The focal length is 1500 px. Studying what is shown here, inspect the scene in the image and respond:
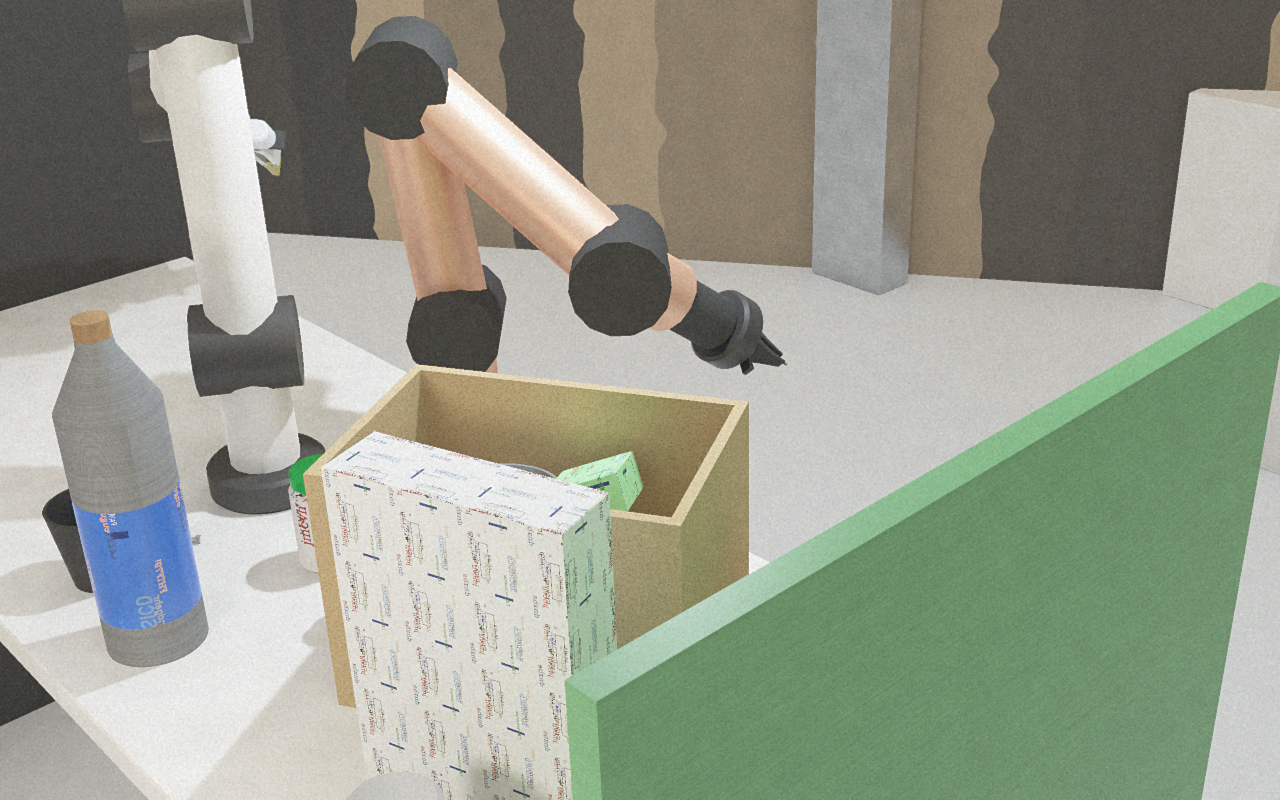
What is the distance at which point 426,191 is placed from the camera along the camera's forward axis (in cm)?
145.9

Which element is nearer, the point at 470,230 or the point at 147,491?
the point at 147,491

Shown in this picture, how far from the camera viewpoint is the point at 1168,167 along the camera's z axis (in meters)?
3.402

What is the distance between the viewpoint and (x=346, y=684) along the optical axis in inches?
48.47

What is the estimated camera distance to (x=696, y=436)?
124.9 centimetres

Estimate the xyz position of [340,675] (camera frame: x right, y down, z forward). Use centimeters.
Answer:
(-24.5, 22.5, 122.9)

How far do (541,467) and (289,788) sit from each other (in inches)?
13.39

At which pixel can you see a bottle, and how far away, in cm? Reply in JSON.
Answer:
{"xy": [128, 501], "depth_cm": 122.9}

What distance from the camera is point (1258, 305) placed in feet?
3.056

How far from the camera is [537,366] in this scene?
3.273 m

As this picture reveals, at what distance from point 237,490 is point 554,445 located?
1.304ft

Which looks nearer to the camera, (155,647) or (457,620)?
(457,620)

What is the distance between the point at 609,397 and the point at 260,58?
2904 mm

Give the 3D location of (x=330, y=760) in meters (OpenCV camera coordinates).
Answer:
(-0.244, 0.284, 1.182)

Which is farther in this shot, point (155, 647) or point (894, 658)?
point (155, 647)

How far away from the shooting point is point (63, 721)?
2.229 m

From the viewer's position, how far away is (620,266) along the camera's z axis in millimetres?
1369

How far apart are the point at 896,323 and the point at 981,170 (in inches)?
17.09
